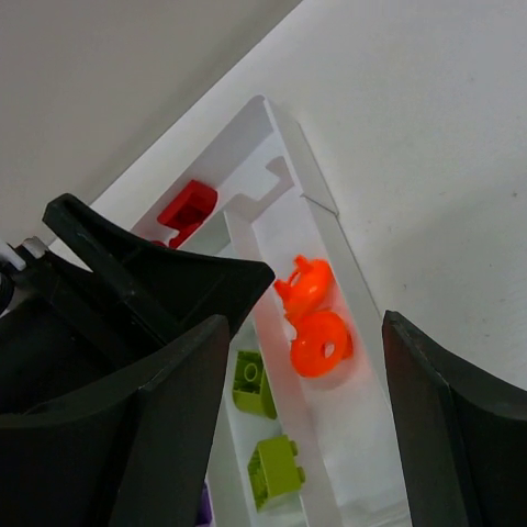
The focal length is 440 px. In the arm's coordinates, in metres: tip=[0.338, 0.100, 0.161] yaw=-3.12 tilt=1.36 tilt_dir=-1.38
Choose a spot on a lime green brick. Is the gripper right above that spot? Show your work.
Lime green brick: at (276, 474)
Going straight down, the gripper lands at: (465, 375)
Error right in the image ≈ -0.099 m
Error up in the image ≈ -0.051 m
Image right, in the arm's axes = (cos(yaw), sin(yaw)) = (cos(-3.12), sin(-3.12)) = (-1.000, -0.022)
Image up, in the arm's axes = (-sin(yaw), cos(yaw)) = (0.022, -1.000)
Move = error right · image right + error up · image up = -0.099 · (-1.000, -0.022) + (-0.051) · (0.022, -1.000) = (0.098, 0.053) m
Target = tip + move = (0.338, 0.100) + (0.098, 0.053) = (0.436, 0.153) m
Distance to move = √(0.098² + 0.053²) = 0.111 m
Lined up (within 0.02 m)? 0.111 ≥ 0.02, so no
